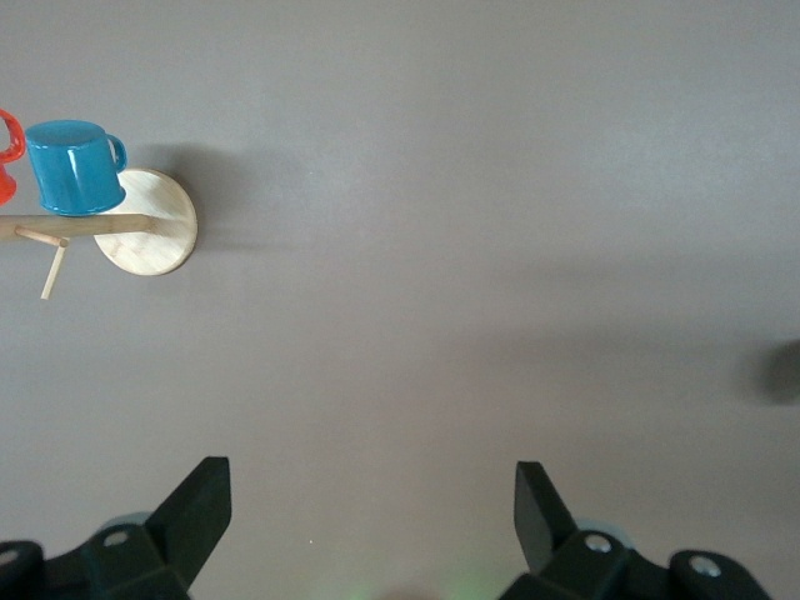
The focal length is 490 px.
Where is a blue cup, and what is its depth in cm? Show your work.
Pixel: (76, 159)
Endpoints: (72, 120), (85, 215)
Apparent size = √((85 − 72)² + (215 − 120)²) = 96 px
True size ≈ 9.0 cm
Depth = focal length × true size / apparent size = 490 × 9.0 / 96 = 45.9 cm
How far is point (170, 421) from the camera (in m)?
0.659
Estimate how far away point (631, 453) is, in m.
0.638
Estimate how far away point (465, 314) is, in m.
0.612
